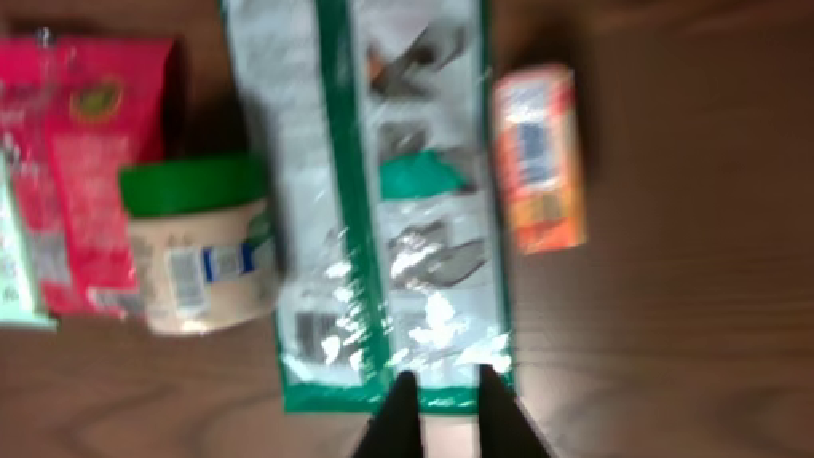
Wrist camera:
To slide the red snack pouch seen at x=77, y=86 away from the centre of the photo, which side of it should I push, right or left?
Answer: right
The orange packet seen at x=533, y=96 sits toward which compass direction, east or west, if this photo was taken with the camera level and looking south?
Answer: west
If a laser pointer held at the red snack pouch put its dot on the orange packet seen at x=533, y=96, in which direction across the image was it shining, right or left?
Answer: right
